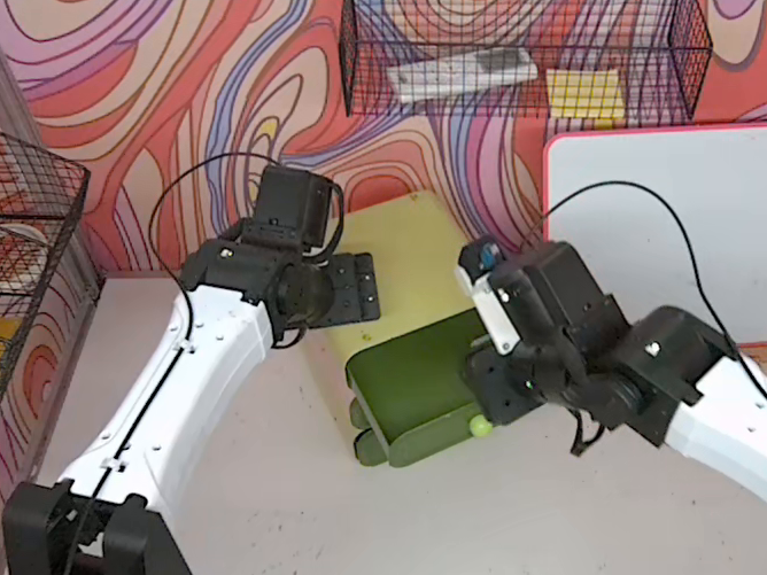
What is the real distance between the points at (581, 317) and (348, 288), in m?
0.289
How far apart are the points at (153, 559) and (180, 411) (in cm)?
9.6
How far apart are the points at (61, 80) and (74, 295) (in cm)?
33.8
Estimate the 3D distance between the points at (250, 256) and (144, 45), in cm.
52.1
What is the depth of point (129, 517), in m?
0.478
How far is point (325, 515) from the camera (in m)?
0.973
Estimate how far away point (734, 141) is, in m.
0.995
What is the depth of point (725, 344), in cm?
54.4
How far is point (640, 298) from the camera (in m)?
1.040
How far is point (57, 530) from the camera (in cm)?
52.1
